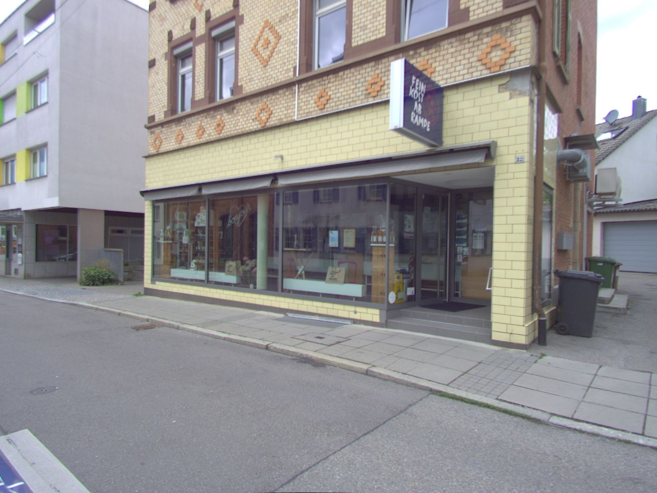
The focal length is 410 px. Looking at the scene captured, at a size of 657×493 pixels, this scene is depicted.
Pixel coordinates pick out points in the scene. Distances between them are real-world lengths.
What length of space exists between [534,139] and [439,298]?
3.53 m

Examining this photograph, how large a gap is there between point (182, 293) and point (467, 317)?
278 inches

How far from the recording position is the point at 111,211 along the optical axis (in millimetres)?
18657

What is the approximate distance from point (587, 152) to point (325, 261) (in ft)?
20.2

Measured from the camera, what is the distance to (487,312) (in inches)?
325

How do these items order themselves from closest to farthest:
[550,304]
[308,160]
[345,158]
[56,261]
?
[550,304], [345,158], [308,160], [56,261]

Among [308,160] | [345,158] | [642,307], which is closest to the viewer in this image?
[345,158]

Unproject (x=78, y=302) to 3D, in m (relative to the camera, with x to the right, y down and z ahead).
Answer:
(-6.72, 1.46, 10.68)

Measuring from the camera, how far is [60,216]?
772 inches

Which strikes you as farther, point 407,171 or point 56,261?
point 56,261

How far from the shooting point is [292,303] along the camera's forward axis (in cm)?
843

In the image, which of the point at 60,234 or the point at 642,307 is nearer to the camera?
the point at 642,307

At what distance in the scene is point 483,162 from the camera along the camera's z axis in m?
6.21

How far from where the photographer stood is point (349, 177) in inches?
299

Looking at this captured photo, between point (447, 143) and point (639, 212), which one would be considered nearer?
point (447, 143)

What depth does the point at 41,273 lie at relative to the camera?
19.0 meters

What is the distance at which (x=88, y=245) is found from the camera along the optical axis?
1711 centimetres

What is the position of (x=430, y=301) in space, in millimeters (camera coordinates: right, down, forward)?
(1983, 1032, 8075)

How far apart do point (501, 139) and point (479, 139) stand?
294 mm

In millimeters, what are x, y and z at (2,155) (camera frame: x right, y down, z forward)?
(-16542, -4477, 19949)

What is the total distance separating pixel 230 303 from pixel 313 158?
391cm

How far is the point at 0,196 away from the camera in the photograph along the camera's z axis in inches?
796

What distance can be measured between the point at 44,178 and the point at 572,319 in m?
19.4
